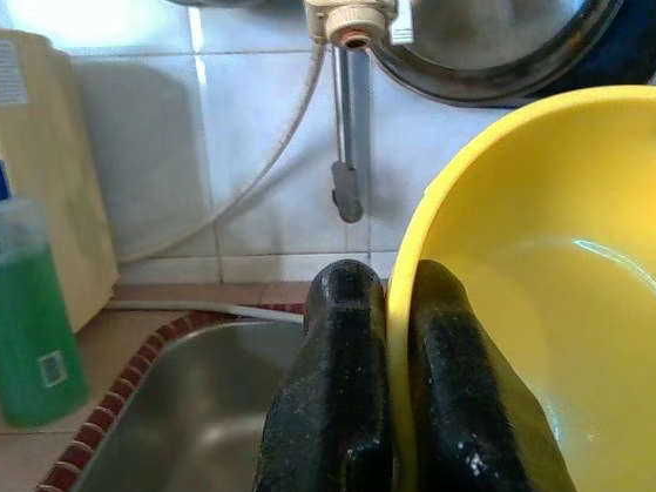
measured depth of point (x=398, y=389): 7 centimeters
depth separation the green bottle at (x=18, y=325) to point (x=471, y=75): 12 centimeters
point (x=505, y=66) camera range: 45 centimeters
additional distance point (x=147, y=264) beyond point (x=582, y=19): 18 centimeters
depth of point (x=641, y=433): 13 centimeters
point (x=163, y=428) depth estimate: 47 centimeters
